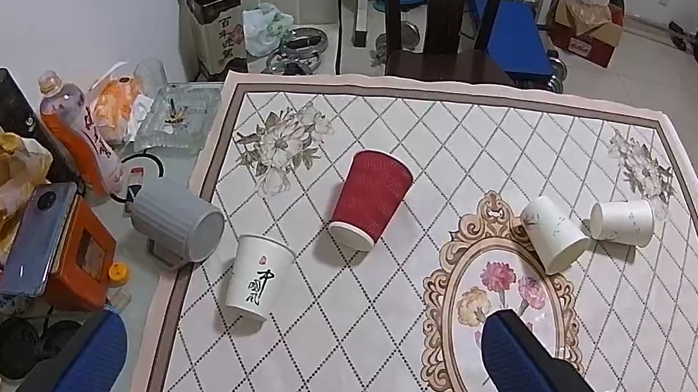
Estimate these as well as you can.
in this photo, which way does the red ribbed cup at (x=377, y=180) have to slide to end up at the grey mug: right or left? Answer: left
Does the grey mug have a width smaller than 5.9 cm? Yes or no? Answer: no
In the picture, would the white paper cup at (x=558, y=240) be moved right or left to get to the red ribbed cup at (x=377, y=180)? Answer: left
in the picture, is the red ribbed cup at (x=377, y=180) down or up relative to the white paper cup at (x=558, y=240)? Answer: up
